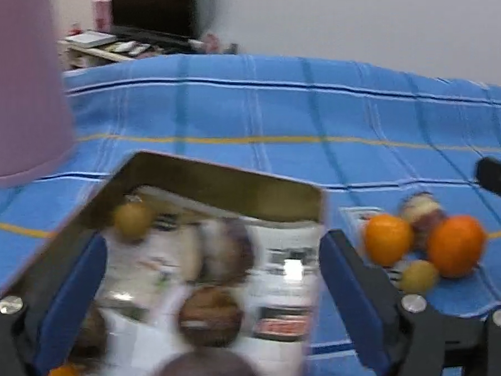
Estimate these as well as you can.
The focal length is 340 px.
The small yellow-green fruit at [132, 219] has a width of 3 cm.
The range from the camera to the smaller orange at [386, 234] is 21 cm.
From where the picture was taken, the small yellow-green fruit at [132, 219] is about 23 cm away.
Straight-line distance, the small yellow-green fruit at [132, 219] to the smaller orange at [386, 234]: 18 cm.
